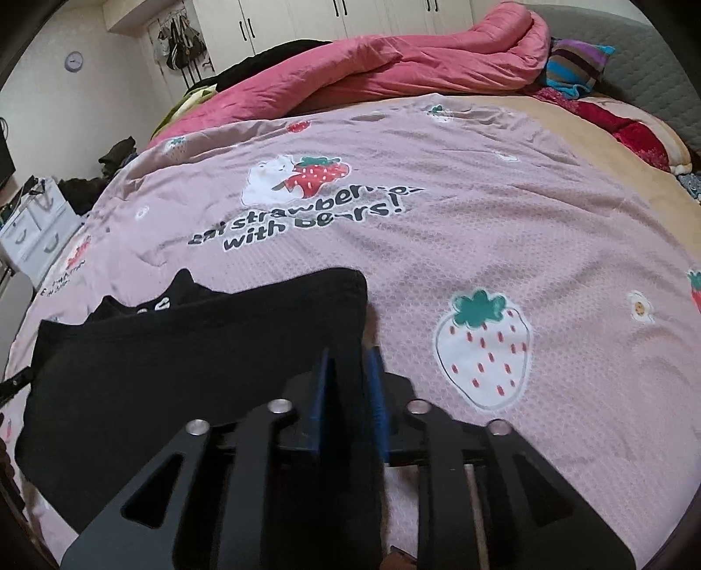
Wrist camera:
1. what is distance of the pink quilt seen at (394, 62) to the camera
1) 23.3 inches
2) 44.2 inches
1)
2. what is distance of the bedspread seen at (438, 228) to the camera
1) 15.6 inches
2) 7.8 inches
2)
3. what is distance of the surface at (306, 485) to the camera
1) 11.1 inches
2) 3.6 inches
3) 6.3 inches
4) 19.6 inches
2)
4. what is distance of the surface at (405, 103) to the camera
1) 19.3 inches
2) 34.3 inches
1)
